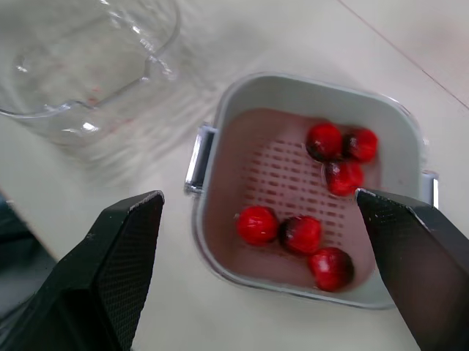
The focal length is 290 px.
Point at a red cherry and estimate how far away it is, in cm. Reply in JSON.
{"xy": [331, 266], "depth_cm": 21.4}
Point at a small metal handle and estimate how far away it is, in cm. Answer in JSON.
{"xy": [202, 146], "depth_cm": 18.0}
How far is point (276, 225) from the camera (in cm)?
22.8
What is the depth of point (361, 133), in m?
0.237
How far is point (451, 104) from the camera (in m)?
0.314
